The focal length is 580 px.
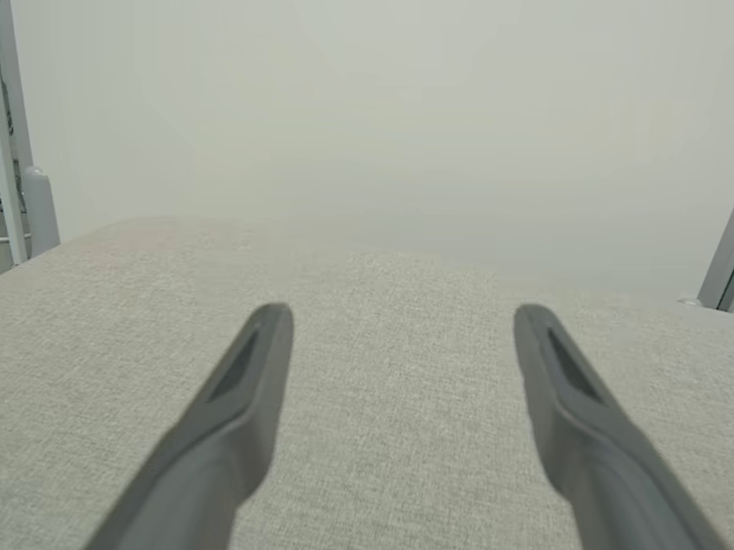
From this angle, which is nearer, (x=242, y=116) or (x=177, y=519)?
(x=177, y=519)

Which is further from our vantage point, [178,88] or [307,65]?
[178,88]

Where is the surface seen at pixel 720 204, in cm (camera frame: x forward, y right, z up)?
(65.8, 42.4, 8.5)

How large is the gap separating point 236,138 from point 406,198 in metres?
0.245

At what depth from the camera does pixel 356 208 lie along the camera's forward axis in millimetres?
800

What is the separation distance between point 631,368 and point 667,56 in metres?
0.438

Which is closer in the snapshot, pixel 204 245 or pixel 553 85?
pixel 204 245

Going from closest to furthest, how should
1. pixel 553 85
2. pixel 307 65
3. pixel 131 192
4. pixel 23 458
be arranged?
pixel 23 458 → pixel 553 85 → pixel 307 65 → pixel 131 192

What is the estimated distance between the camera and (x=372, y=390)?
306mm

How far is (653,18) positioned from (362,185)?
15.67 inches

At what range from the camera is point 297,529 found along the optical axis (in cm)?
23.0

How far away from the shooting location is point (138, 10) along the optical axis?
2.521ft

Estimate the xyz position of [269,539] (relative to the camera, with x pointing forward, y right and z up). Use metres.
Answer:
(0.227, -0.037, -0.103)

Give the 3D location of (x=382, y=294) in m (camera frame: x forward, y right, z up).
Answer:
(0.404, 0.011, -0.014)

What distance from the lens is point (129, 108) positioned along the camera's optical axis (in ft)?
2.741

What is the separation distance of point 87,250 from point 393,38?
42.9 cm

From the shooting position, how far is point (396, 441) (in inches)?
10.74

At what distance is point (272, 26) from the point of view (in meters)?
0.727

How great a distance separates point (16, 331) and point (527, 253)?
58.4 centimetres

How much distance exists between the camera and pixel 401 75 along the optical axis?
0.706 meters

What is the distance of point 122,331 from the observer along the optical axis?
1.142 feet

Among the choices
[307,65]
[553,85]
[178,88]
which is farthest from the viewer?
[178,88]

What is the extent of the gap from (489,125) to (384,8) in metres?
0.182
